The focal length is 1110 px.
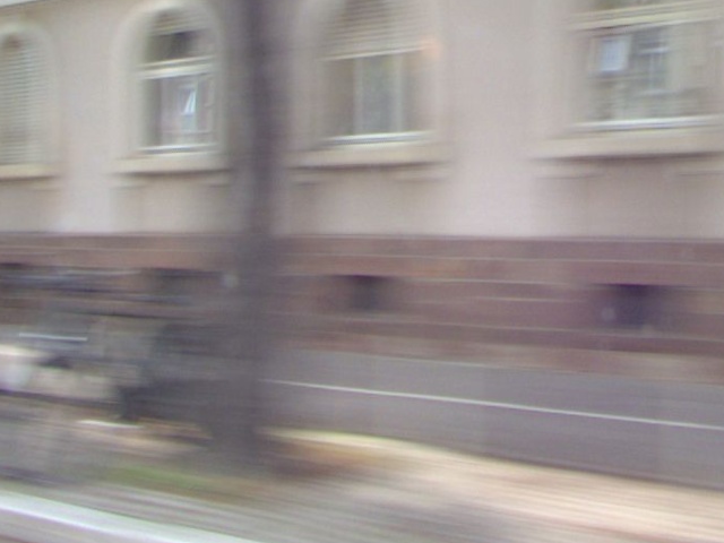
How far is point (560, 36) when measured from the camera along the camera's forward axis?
379 inches

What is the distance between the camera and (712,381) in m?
8.73

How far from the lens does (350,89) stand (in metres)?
12.0

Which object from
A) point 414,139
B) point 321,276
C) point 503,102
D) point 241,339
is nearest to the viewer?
point 241,339

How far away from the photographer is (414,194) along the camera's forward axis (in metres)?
10.9

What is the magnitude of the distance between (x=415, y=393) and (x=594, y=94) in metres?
3.02

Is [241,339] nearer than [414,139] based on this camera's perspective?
Yes

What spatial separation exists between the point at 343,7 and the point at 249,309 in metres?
6.19

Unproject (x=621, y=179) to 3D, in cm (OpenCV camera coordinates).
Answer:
(223, -75, 933)

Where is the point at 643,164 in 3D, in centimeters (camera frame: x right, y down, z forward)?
(239, -87, 920)

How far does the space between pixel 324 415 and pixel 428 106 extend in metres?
3.65

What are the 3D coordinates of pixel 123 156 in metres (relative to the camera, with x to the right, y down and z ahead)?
(-2.75, -1.33, 13.92)

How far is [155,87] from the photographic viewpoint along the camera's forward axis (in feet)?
45.3

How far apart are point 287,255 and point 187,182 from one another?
7.40 meters

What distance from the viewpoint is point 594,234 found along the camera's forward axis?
9.57m

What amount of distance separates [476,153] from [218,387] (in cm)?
497

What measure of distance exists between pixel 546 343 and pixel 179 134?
5680mm

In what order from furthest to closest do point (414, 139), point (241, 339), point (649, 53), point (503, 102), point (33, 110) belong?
point (33, 110)
point (414, 139)
point (503, 102)
point (649, 53)
point (241, 339)

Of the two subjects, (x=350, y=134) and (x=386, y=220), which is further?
(x=350, y=134)

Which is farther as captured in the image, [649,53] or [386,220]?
[386,220]

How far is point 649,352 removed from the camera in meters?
9.12

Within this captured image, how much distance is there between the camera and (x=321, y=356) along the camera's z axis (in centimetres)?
1129

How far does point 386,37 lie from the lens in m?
11.2
